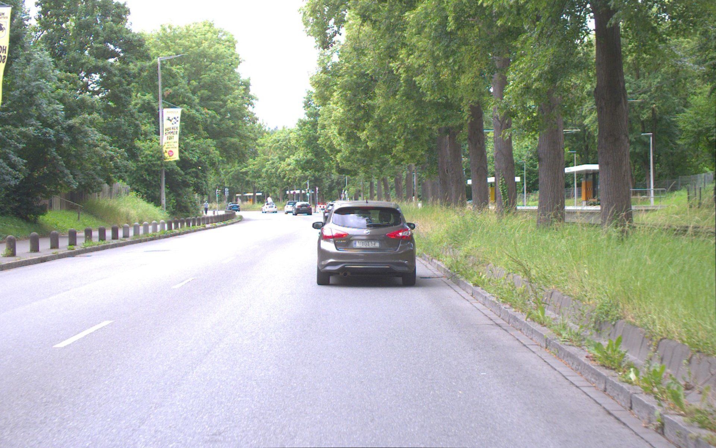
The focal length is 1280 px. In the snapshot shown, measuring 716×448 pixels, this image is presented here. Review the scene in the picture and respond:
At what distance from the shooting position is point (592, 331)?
41.4 feet

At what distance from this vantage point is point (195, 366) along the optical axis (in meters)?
11.6

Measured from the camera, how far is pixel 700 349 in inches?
368

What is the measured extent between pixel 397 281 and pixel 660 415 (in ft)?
50.5

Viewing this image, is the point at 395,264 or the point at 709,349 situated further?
the point at 395,264

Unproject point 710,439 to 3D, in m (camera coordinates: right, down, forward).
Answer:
(2.11, 1.30, 7.60)

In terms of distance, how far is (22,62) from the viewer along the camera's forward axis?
1817 inches

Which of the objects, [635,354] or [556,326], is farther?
[556,326]

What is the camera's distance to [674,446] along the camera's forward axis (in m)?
8.10

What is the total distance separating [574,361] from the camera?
11997 millimetres

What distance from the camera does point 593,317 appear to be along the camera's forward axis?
13056 millimetres

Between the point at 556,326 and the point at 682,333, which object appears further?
the point at 556,326

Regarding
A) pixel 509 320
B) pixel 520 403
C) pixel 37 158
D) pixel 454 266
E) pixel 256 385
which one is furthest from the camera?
pixel 37 158

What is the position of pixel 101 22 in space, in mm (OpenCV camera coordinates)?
(-12801, -9866, 64393)

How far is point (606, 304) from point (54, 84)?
34.5 meters

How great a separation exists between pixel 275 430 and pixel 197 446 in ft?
2.44

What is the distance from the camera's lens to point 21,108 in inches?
1794

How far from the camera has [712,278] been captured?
1009 cm

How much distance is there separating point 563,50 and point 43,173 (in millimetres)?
35014

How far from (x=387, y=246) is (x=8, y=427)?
13616 millimetres

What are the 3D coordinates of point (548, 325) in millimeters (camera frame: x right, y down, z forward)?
(2145, 1172, 14206)

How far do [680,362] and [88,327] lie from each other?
7588mm

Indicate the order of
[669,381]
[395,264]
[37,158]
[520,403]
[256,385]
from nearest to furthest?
1. [669,381]
2. [520,403]
3. [256,385]
4. [395,264]
5. [37,158]
